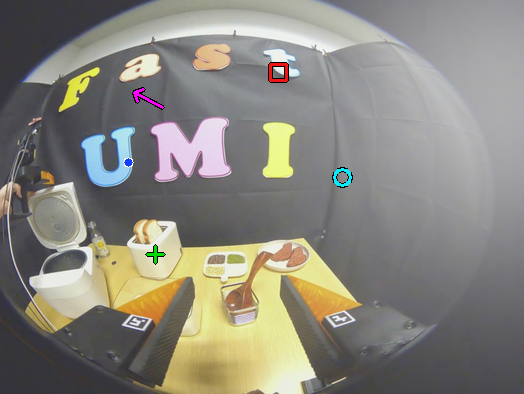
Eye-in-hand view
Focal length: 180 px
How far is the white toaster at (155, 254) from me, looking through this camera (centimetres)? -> It's about 43.1 cm away.
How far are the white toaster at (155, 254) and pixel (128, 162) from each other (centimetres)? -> My estimate is 49.8 cm.
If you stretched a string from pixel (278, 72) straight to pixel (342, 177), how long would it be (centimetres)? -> About 74.2 cm.
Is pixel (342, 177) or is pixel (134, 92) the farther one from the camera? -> Pixel (342, 177) is further away.
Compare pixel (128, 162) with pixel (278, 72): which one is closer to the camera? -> Pixel (128, 162) sits closer.
